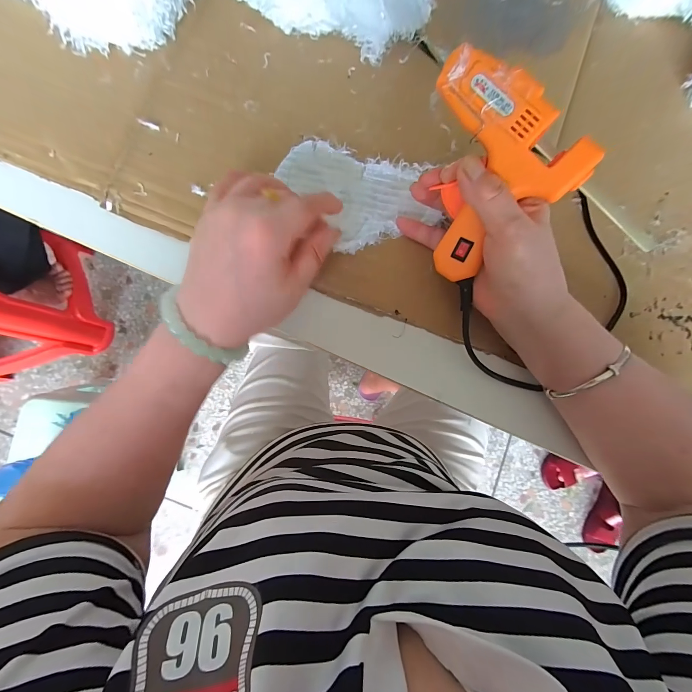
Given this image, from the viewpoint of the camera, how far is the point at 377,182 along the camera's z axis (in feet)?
0.884

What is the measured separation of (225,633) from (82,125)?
36.7 centimetres

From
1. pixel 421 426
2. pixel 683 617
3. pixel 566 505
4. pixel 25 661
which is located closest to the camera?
pixel 25 661

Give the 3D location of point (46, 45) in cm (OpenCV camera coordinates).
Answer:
(-24.7, -24.8, 25.9)

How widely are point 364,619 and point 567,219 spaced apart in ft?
1.163

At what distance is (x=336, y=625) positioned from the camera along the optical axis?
0.495 ft

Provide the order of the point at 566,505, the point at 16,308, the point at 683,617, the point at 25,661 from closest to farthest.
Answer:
the point at 25,661, the point at 683,617, the point at 16,308, the point at 566,505

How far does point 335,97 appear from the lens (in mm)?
281

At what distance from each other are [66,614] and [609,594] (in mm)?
275

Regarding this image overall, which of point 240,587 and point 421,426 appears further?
point 421,426

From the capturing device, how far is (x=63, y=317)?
84.6 cm

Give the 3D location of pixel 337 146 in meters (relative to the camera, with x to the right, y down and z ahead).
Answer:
(-0.007, -0.170, 0.267)

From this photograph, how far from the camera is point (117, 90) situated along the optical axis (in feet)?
0.858

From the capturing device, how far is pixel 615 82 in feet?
1.031

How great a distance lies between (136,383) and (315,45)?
326 millimetres

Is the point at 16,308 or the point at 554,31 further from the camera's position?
the point at 16,308

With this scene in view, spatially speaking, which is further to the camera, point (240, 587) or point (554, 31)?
point (554, 31)

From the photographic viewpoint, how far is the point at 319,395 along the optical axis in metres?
0.490

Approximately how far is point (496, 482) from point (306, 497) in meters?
1.055

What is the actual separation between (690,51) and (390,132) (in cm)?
33.8

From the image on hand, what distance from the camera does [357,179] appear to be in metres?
0.269

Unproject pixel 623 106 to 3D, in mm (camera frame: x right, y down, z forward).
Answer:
(277, -239, 312)

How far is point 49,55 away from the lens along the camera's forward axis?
259mm
